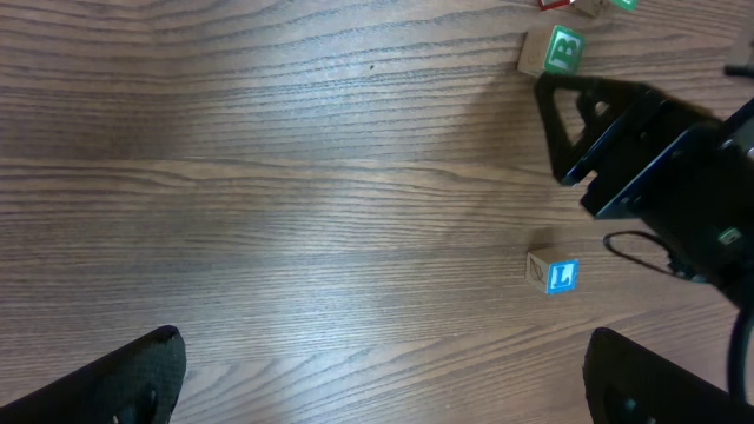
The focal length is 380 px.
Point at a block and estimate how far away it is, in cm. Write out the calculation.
Position in the image: (550, 265)
Edge pixels: (527, 271), (577, 271)
Size in pixels = 577 - 527 = 50 px
Physical size ≈ 4.2 cm
Distance = focal length × physical size / size in pixels = 380 × 4.2 / 50 = 31.9 cm
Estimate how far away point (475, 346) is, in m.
0.370
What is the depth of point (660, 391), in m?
0.069
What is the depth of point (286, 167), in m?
0.268
